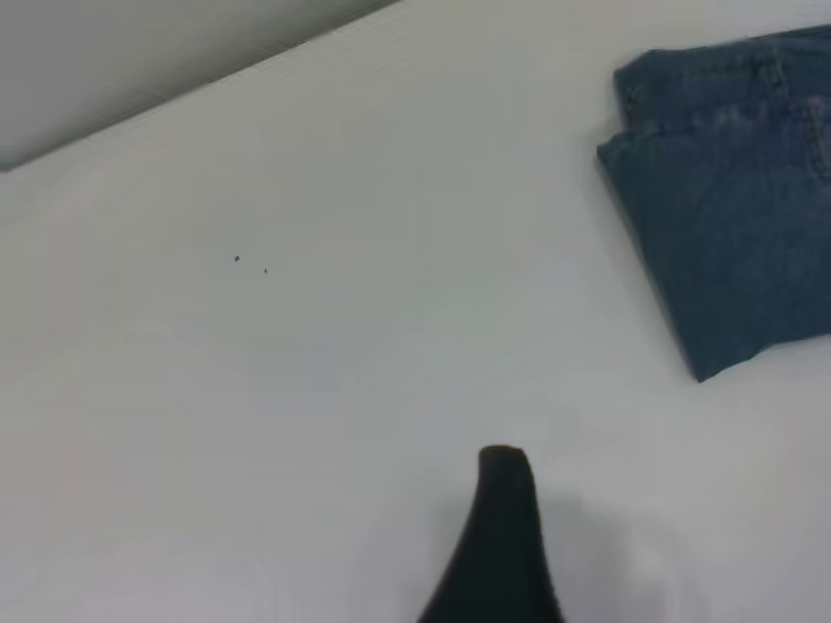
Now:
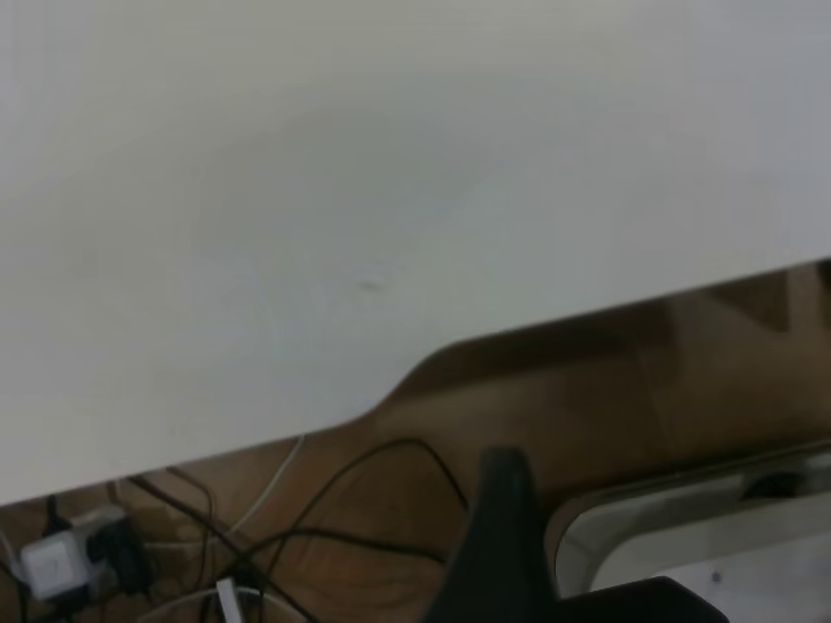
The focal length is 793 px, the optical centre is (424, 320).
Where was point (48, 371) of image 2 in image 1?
out of view
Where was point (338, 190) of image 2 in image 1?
out of view
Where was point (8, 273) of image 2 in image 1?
out of view
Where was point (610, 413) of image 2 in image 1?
out of view
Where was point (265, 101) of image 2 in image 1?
out of view
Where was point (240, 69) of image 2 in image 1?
out of view
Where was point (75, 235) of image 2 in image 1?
out of view
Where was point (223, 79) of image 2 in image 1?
out of view
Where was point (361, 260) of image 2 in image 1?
out of view
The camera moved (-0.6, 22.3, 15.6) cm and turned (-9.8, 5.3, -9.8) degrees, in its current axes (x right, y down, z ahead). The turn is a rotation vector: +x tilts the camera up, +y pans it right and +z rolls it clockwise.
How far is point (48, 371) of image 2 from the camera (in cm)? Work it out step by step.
Match in image 1: out of view, so can't triangulate
Depth by eye ≈ 34.6 cm
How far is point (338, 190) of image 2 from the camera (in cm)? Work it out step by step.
Match in image 1: out of view, so can't triangulate
Depth by eye ≈ 36.4 cm
